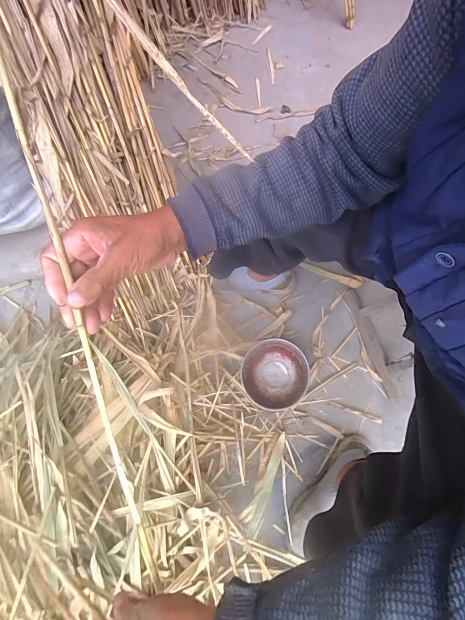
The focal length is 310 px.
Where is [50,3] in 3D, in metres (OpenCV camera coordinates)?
(-0.284, -0.487, 0.460)

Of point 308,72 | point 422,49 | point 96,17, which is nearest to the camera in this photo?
point 422,49

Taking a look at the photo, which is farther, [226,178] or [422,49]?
[226,178]

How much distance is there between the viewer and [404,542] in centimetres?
26.0

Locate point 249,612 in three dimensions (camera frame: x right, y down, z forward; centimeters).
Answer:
(1.7, 23.7, 27.5)

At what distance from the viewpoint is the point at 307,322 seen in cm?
85.0

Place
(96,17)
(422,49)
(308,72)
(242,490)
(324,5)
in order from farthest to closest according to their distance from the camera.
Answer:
(324,5)
(308,72)
(242,490)
(96,17)
(422,49)

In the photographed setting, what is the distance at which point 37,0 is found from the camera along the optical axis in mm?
462

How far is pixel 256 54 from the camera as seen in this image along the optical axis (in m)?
1.09

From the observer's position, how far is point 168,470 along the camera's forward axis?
2.255ft

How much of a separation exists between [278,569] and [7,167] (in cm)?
109.8

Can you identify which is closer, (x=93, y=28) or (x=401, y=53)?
(x=401, y=53)

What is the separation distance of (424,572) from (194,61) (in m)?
1.43

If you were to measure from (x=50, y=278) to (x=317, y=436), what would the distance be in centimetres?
69.4

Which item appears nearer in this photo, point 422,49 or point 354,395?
point 422,49

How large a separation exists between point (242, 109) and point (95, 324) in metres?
1.00

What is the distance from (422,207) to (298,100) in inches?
39.58

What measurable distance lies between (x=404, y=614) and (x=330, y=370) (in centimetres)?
59.1

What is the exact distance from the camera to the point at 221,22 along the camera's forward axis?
1146 mm

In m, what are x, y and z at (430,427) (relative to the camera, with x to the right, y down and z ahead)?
(0.243, 0.139, 0.368)

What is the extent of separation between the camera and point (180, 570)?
0.63 metres

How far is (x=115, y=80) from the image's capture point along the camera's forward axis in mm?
579

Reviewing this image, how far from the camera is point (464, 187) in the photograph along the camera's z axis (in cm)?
19.1
